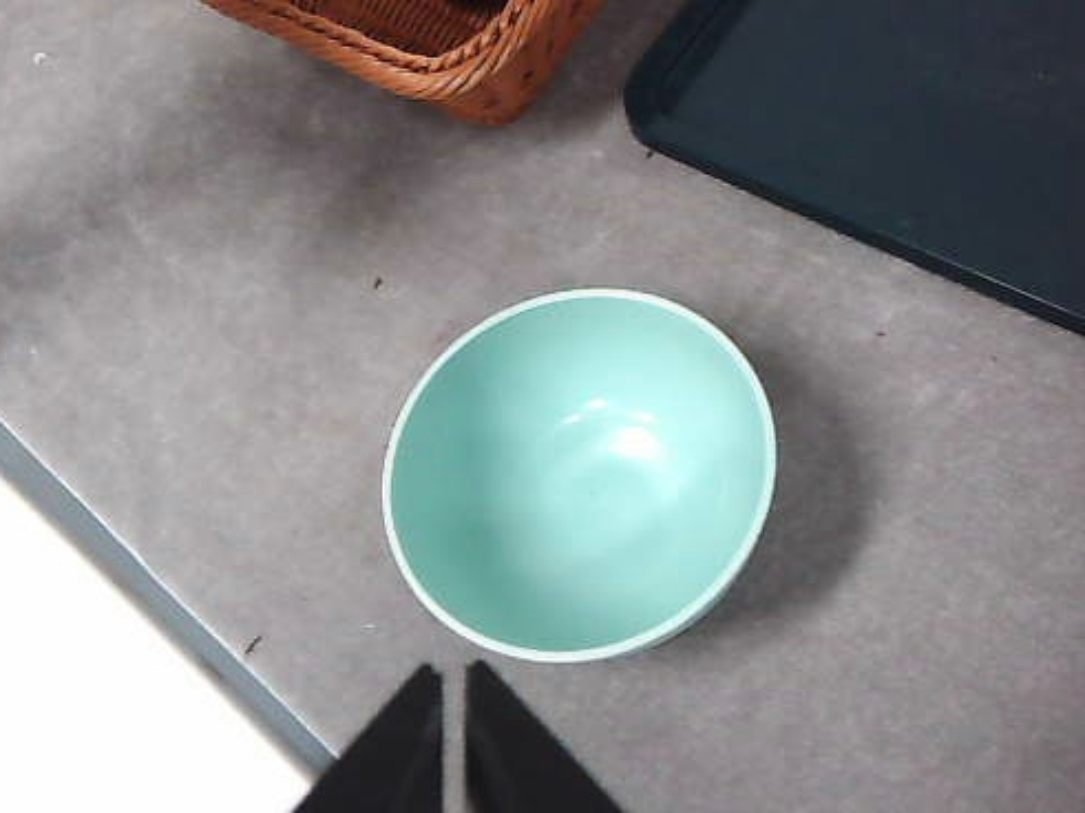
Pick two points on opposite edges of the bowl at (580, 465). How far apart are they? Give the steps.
True size ≈ 12.1 cm
Opposite edges: (383, 476), (774, 476)
Size in pixels = 774 − 383 = 391 px
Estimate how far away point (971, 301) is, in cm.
32.8
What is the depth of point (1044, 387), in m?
0.31
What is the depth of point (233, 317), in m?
0.44
